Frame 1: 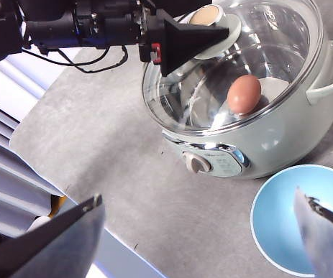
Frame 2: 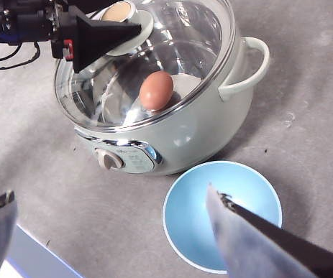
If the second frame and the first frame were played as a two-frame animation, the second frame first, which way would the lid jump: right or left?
right

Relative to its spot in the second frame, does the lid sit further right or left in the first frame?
right

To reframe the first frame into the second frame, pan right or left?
right

